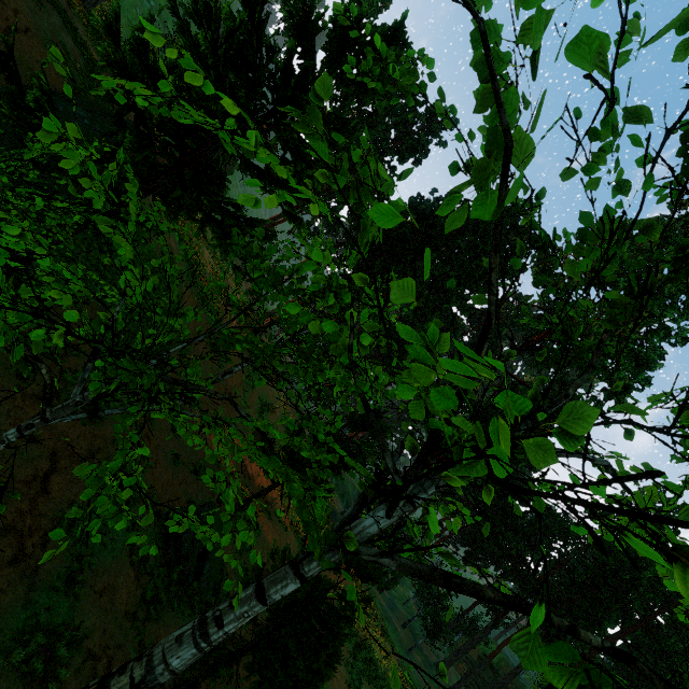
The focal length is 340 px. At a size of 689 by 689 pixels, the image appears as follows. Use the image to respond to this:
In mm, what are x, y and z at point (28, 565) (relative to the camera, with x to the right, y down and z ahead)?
(-6134, 4295, 6688)

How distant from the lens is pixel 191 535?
451 inches

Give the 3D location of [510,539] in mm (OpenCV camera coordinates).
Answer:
(23175, 27225, 48000)

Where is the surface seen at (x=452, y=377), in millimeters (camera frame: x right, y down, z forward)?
(935, 284, 2977)

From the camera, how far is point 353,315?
5309 mm

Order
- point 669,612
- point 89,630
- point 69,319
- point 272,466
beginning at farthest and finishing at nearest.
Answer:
1. point 669,612
2. point 89,630
3. point 69,319
4. point 272,466

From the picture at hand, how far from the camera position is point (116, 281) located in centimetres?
1444

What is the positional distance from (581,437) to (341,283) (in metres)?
3.59

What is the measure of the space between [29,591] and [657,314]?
44.5 meters

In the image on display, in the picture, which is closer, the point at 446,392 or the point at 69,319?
the point at 446,392

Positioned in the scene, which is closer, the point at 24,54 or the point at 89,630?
the point at 89,630

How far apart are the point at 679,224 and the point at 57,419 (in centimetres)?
4797

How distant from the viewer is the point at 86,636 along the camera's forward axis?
7070 mm

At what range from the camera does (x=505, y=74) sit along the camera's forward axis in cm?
519

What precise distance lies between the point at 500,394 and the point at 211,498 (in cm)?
1571

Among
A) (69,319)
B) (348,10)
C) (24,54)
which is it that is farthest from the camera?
(24,54)

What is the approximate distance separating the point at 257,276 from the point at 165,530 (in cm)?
1042

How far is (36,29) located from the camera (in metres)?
12.5

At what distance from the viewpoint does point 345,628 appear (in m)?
8.02

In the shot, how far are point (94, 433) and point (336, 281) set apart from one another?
9.26 metres

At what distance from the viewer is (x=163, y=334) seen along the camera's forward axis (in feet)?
17.6

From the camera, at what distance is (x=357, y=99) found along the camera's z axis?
32.0m

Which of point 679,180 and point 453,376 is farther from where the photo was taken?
point 679,180
